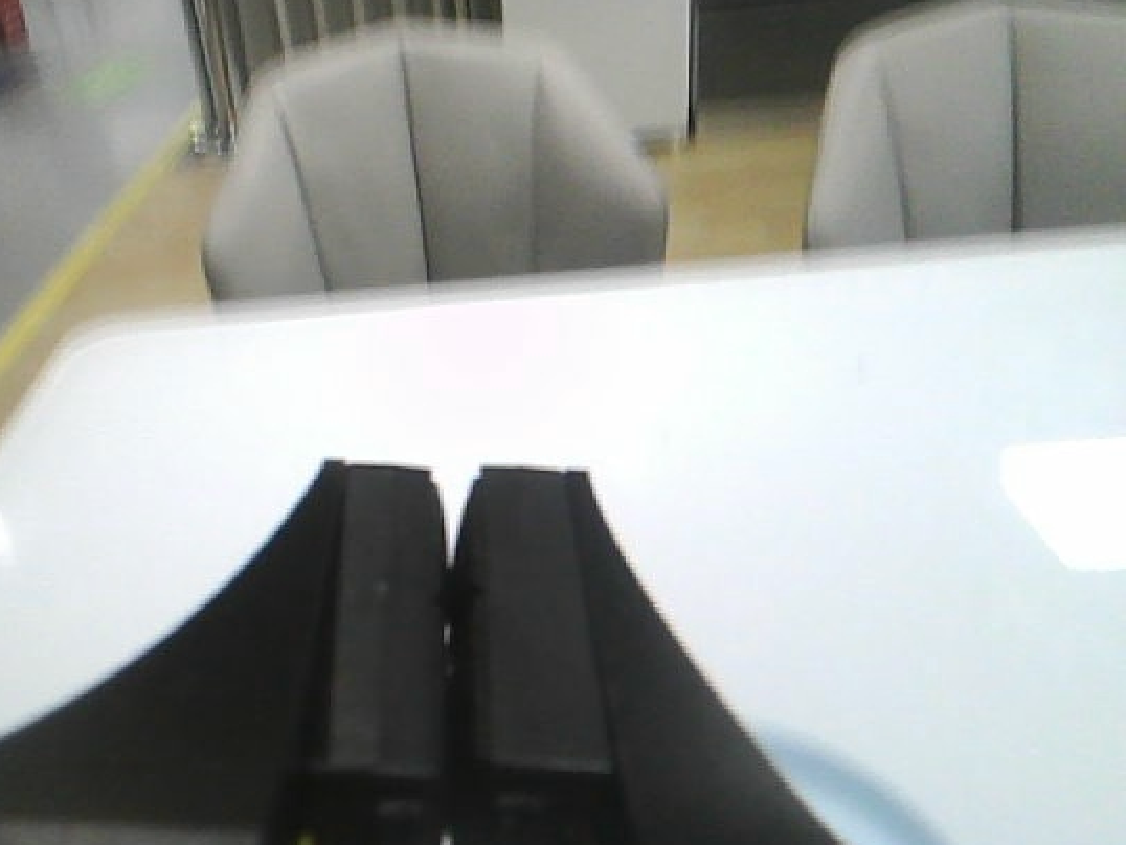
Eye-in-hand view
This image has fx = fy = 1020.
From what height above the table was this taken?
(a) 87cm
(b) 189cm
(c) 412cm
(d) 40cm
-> (d) 40cm
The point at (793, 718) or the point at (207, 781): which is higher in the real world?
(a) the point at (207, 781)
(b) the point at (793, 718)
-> (a) the point at (207, 781)
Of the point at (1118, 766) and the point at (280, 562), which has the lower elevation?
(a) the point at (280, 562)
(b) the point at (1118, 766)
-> (b) the point at (1118, 766)
